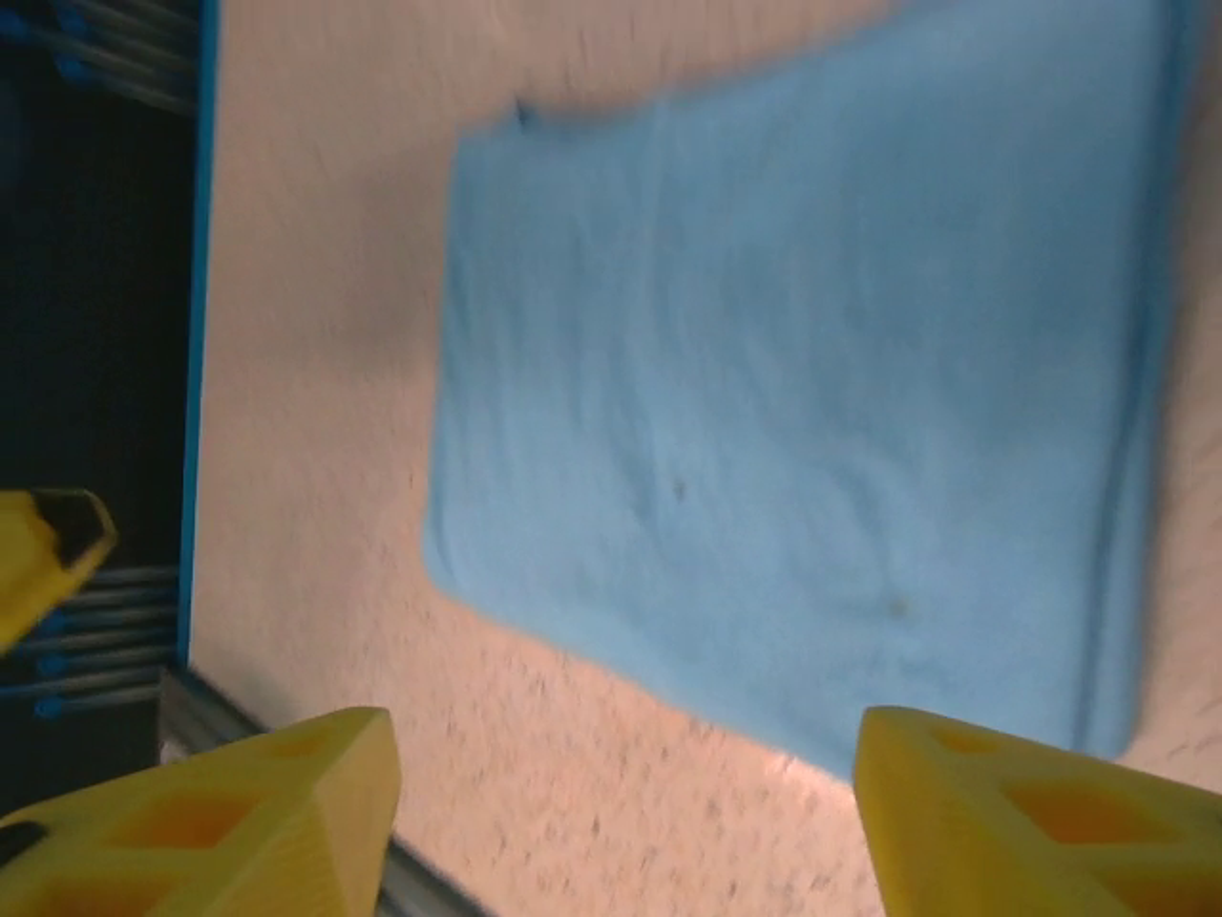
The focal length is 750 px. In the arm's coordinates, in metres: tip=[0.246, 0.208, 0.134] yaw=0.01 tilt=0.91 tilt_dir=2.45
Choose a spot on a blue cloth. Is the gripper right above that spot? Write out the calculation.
Blue cloth: at (804, 333)
Where the gripper would land: (985, 632)
Error right in the image: about -0.041 m
Error up in the image: about 0.080 m
Image right, in the arm's axes = (cos(yaw), sin(yaw)) = (cos(0.01), sin(0.01)) = (1.000, 0.010)
Image up, in the arm's axes = (-sin(yaw), cos(yaw)) = (-0.010, 1.000)
Move = error right * image right + error up * image up = -0.041 * (1.000, 0.010) + 0.080 * (-0.010, 1.000) = (-0.042, 0.080) m
Goal = tip + move = (0.246, 0.208) + (-0.042, 0.080) = (0.204, 0.288) m
Length of the move = sqrt((-0.042)^2 + 0.080^2) = 0.090 m
Lined up (within 0.02 m)? 0.090 >= 0.02, so no
